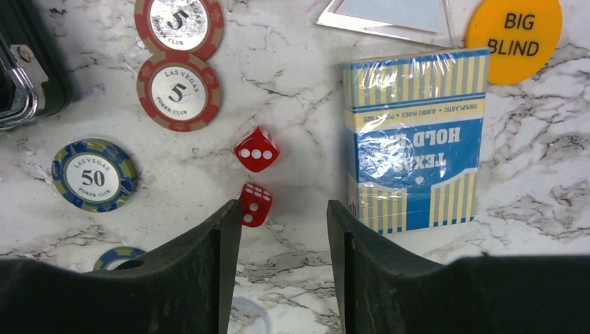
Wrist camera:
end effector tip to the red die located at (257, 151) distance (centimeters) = 3.1
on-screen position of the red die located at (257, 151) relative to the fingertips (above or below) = above
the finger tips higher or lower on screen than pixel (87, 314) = higher
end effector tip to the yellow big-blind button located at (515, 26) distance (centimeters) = 14.7
